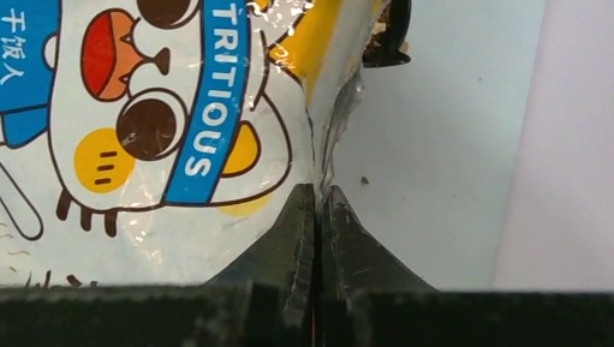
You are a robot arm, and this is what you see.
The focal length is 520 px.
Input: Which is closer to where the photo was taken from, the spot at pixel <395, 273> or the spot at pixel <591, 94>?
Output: The spot at pixel <395, 273>.
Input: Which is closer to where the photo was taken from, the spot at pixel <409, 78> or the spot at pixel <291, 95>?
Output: The spot at pixel <291, 95>.
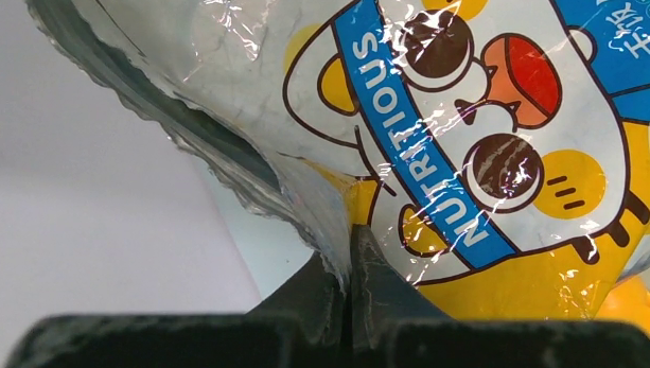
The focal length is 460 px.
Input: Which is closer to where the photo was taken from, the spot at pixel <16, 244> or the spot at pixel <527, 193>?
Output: The spot at pixel <527, 193>.
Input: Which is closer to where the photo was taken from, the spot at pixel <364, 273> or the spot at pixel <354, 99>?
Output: The spot at pixel <364, 273>.
